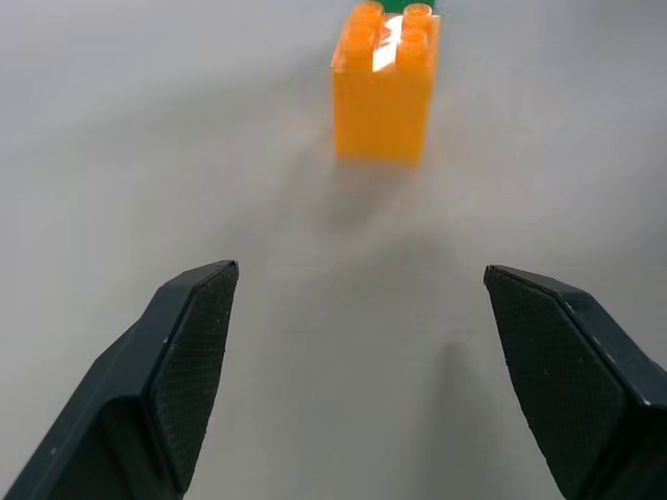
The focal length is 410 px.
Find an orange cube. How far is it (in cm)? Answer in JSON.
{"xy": [386, 84], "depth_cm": 14.4}
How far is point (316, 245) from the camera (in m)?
0.151
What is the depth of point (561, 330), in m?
0.070
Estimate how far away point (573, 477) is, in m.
0.067
